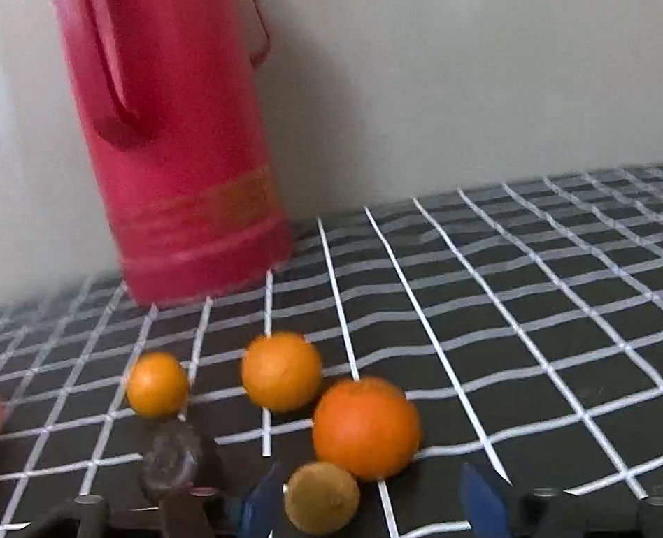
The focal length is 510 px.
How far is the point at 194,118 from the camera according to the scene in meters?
0.35

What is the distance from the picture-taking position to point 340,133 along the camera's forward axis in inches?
20.00

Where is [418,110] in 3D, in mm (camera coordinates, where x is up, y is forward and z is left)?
(161, 506, -85)

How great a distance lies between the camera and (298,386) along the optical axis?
23.6 centimetres

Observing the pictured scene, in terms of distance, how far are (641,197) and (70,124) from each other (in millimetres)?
567

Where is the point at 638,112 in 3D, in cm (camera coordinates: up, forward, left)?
(19.8, 52.1, -35.3)

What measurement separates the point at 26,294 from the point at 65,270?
0.182 ft

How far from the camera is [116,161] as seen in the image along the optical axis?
355 millimetres

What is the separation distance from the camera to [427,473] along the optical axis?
0.19 meters

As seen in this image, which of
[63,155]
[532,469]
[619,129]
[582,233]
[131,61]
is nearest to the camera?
[532,469]

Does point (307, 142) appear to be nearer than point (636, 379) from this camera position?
No

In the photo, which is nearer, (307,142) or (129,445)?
(129,445)

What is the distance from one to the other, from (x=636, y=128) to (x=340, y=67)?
1.149ft

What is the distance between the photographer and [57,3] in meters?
0.29

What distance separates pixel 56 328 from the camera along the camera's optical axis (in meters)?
0.40

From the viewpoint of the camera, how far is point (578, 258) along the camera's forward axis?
34.1 cm

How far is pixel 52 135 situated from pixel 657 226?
57.3cm

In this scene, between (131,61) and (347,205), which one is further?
(347,205)

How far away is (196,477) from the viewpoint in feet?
0.63

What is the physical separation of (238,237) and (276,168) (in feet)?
0.47

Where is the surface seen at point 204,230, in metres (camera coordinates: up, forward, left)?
(0.029, 0.379, 0.094)

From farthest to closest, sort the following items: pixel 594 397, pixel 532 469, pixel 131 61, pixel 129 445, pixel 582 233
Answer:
pixel 582 233 → pixel 131 61 → pixel 129 445 → pixel 594 397 → pixel 532 469

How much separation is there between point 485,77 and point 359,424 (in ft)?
1.41
